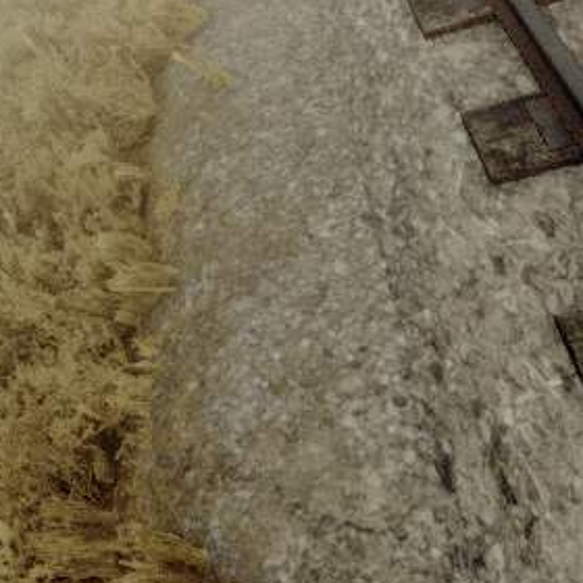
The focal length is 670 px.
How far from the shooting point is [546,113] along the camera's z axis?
323 centimetres

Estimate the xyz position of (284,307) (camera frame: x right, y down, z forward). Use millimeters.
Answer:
(-47, 56, 3234)

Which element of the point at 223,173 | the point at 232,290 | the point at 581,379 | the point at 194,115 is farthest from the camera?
the point at 194,115

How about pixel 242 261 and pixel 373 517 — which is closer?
pixel 373 517

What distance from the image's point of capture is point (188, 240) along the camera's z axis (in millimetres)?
3835

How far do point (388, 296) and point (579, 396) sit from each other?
0.89 m

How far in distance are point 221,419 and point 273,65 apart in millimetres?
2469

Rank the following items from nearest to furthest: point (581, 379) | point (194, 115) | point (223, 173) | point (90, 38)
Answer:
point (581, 379)
point (223, 173)
point (194, 115)
point (90, 38)

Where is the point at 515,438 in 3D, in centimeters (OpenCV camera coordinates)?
(77, 49, 254)

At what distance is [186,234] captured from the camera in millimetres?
3876

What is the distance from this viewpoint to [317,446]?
2822mm

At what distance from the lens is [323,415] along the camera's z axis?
2.89 m

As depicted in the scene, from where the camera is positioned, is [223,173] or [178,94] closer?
[223,173]

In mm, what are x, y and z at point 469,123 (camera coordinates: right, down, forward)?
(868, -845, 3323)

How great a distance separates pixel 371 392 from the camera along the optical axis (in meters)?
2.90

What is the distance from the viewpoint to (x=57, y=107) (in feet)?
16.5

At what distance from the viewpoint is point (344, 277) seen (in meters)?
3.25

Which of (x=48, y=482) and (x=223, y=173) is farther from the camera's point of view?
(x=223, y=173)

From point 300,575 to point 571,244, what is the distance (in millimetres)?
1676

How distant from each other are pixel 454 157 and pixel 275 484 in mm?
1730

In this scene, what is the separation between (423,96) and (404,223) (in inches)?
32.3

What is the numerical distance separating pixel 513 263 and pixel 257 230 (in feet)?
4.28

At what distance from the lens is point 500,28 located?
3.76 m
